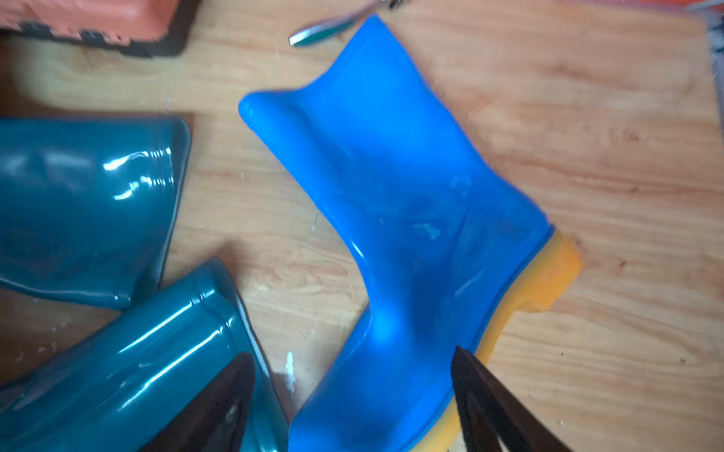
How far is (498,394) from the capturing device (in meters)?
0.069

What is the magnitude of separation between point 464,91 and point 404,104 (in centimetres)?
9.1

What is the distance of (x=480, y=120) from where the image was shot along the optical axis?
0.265m

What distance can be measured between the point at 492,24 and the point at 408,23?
3.83 inches

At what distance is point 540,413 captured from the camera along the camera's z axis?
20.5 cm

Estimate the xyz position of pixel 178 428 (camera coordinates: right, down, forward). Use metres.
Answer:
(-0.043, 0.046, 0.060)

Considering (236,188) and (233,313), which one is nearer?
(233,313)

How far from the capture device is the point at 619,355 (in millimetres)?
214

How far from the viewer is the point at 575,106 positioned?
267 mm

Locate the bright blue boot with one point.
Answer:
[391,196]

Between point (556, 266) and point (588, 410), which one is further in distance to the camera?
point (588, 410)

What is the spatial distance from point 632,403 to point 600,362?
0.035 meters

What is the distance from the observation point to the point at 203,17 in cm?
30.2

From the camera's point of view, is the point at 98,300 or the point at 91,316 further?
the point at 91,316

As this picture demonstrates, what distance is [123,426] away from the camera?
19.2 centimetres

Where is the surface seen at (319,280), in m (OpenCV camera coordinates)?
(-0.034, 0.048, 0.231)

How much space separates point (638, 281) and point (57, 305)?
0.528 m

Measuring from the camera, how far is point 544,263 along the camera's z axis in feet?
0.555
